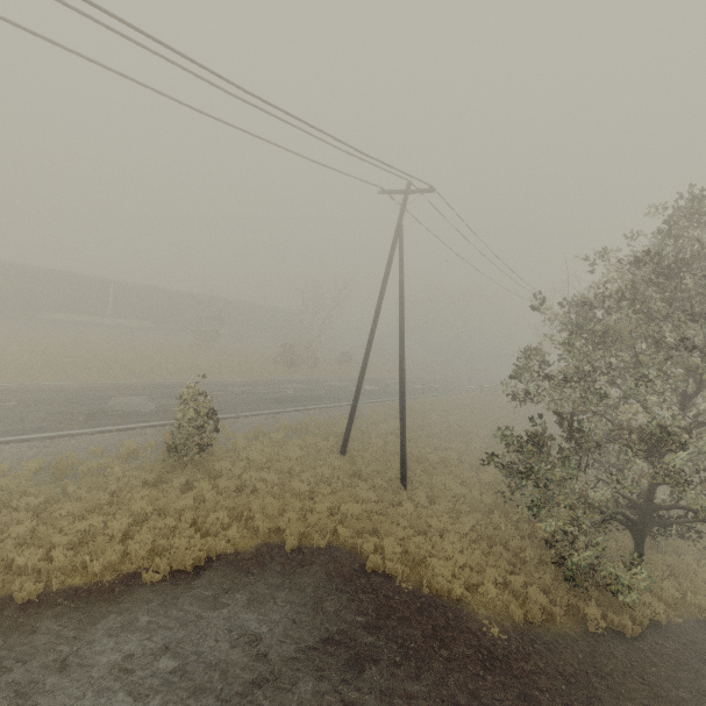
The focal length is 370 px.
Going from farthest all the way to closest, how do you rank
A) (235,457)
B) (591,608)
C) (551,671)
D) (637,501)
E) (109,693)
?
1. (235,457)
2. (637,501)
3. (591,608)
4. (551,671)
5. (109,693)

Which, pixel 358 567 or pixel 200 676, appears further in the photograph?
pixel 358 567

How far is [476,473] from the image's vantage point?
17.6m

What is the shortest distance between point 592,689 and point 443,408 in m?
24.6

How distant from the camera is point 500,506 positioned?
585 inches

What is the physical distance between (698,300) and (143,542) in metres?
14.6

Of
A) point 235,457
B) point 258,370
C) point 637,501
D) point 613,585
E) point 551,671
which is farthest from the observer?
point 258,370

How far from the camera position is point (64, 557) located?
8.25m

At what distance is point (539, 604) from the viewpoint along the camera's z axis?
9571 mm

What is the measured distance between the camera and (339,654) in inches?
296

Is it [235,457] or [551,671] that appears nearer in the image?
[551,671]

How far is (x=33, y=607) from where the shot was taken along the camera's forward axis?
7.31m

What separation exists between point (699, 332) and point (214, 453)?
1514 cm

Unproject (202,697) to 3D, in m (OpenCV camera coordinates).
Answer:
(-2.57, 5.93, 6.30)

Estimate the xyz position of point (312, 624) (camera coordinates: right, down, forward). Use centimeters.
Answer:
(-90, 601, 813)

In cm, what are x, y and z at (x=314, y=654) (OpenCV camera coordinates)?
(-77, 611, 743)

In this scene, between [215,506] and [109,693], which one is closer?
[109,693]
